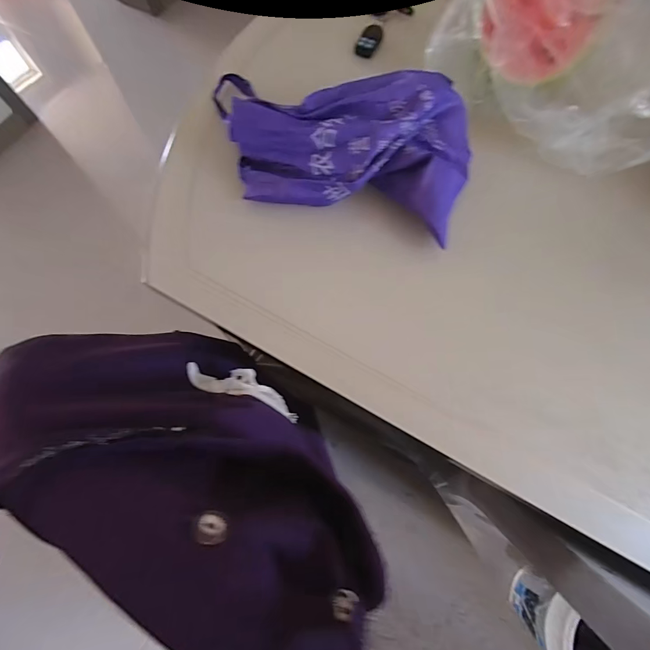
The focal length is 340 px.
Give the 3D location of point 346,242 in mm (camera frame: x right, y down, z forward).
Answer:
(28, -107, 435)

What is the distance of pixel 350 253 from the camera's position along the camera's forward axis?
43.6 centimetres

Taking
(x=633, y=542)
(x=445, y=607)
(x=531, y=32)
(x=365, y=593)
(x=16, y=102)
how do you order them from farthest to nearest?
(x=16, y=102), (x=531, y=32), (x=633, y=542), (x=445, y=607), (x=365, y=593)

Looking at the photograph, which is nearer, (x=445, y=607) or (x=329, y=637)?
(x=329, y=637)

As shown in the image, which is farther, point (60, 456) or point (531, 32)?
point (531, 32)

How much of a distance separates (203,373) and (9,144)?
1.887 m

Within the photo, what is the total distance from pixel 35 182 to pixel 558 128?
2130mm

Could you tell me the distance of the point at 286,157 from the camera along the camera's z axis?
38.4 cm

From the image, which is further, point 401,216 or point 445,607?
point 401,216

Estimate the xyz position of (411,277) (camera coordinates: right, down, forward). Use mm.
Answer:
(110, -61, 429)

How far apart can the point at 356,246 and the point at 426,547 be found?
328 millimetres

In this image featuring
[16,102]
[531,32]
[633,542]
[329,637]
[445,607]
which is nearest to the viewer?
[329,637]

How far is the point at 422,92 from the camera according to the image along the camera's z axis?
386 mm

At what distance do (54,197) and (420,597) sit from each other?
2253 mm

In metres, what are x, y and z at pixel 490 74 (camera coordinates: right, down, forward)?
(0.209, -0.315, 0.422)

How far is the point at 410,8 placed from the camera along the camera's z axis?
540 mm

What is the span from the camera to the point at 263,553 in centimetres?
14.7

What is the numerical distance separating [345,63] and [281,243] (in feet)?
1.035

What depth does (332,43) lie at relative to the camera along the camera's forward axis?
518 millimetres

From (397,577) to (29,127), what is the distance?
215.6cm

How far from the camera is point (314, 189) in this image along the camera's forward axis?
388 mm

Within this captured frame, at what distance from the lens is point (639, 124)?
38.8 centimetres

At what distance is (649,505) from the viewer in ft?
1.034
